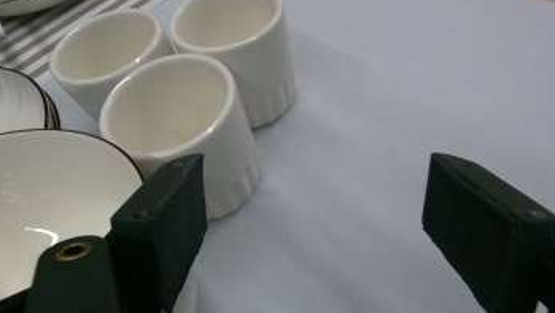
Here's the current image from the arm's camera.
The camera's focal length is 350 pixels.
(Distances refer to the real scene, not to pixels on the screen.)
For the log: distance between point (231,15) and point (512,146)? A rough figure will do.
18 centimetres
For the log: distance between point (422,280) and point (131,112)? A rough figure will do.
16 centimetres
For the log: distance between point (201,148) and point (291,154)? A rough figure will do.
8 centimetres
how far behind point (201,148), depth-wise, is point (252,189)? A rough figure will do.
5 centimetres
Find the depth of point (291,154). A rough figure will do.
21 centimetres
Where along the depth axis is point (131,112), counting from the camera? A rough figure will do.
17 centimetres
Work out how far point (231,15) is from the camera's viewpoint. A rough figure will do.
22 centimetres
